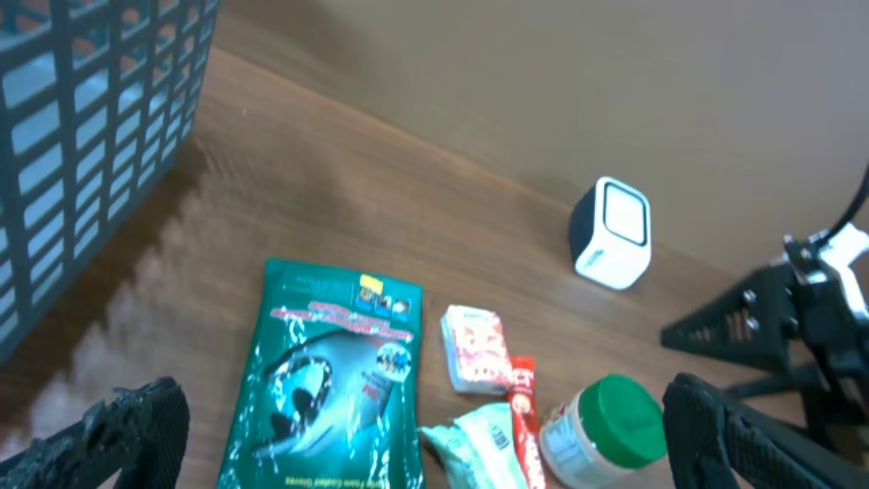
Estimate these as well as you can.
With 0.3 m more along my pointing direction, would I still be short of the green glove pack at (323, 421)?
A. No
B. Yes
A.

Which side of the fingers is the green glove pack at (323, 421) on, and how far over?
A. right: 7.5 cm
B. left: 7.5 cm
B.

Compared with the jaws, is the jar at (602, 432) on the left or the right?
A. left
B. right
B.

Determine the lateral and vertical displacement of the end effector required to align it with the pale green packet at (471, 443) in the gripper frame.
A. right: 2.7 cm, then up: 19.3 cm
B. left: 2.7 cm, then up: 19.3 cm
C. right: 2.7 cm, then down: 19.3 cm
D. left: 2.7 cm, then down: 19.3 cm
C.

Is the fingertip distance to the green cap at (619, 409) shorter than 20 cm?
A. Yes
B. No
B.

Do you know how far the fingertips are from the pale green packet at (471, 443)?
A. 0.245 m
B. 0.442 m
A.

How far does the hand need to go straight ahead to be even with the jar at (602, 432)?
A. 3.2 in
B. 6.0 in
B.

